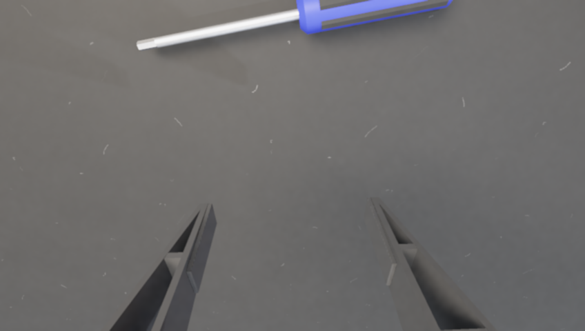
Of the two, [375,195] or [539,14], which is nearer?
[539,14]

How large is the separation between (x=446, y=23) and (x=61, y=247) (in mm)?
358

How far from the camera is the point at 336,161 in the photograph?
20.5cm

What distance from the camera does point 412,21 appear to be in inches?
5.88

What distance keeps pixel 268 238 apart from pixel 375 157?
12.4 centimetres

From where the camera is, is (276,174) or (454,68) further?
(276,174)

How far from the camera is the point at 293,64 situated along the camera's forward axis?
0.16 metres

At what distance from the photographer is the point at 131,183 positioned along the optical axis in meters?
0.21

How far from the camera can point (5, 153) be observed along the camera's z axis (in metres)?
0.20

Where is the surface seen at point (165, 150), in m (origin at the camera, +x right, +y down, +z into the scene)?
(-0.091, -0.011, 0.197)

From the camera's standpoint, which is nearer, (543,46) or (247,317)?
(543,46)

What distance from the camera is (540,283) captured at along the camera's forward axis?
310 mm

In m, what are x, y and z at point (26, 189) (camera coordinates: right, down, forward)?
(-0.209, 0.019, 0.217)

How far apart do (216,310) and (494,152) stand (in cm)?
33.4

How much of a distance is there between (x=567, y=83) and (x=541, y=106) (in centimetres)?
1.7

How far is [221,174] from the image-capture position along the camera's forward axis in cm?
21.1

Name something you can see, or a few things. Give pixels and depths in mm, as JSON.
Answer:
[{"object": "screwdriver", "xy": [311, 18], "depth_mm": 130}]

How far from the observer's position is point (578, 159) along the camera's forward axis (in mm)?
207
